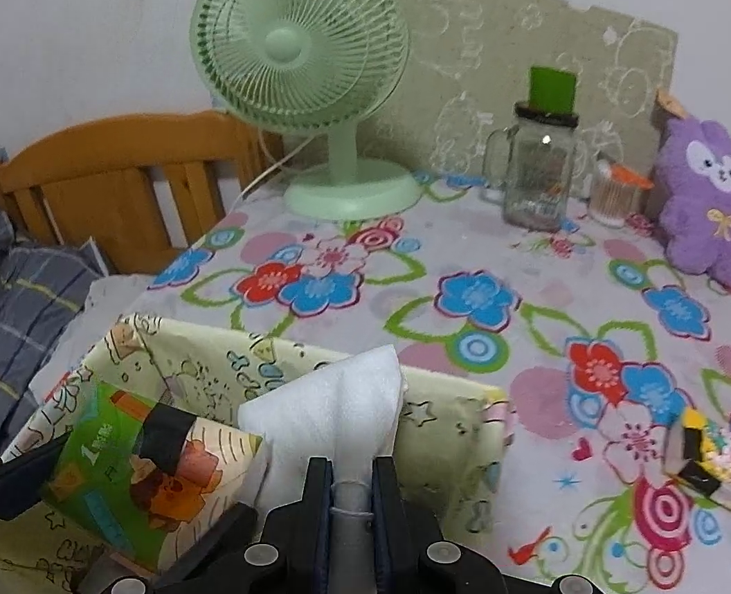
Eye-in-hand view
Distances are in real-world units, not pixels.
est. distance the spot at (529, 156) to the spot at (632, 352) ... 23.0 centimetres
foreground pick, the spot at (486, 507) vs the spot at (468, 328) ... The spot at (486, 507)
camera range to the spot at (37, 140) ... 75.2 centimetres
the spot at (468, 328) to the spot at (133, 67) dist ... 72.2 centimetres
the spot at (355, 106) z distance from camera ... 39.2 centimetres
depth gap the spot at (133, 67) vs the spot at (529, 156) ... 18.8 centimetres
